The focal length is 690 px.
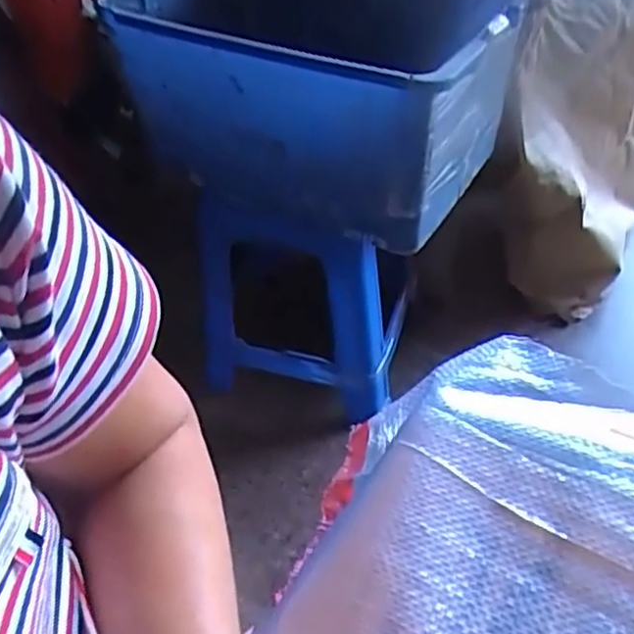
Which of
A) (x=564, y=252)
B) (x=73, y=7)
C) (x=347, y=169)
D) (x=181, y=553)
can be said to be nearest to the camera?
(x=181, y=553)

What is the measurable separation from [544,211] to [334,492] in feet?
3.174

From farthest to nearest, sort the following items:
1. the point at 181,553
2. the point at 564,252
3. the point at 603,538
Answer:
the point at 564,252
the point at 603,538
the point at 181,553

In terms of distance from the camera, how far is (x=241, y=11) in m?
1.208

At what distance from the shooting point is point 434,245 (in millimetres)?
1513

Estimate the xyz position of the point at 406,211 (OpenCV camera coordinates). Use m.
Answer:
(0.115, -0.136, 0.883)

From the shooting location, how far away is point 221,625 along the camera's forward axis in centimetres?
27.4

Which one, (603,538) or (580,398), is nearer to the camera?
(603,538)

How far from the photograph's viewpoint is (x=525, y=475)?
356mm

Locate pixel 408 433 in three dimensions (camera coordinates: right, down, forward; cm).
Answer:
(5.1, 6.5, 38.3)

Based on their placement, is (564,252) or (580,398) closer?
(580,398)

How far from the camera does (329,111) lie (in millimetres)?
800

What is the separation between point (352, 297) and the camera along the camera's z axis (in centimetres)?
107.3

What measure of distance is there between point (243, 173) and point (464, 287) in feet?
2.382

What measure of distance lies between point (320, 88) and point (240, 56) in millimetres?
109

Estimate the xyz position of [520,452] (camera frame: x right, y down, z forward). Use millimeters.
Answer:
(109, 72, 366)

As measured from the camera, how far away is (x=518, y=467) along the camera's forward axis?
0.358 metres

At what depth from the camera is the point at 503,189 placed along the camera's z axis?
129.7 centimetres

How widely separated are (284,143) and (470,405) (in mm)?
584

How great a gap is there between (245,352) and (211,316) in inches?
3.56

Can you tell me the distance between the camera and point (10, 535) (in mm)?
209

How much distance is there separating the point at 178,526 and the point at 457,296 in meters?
1.356

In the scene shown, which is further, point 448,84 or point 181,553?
point 448,84
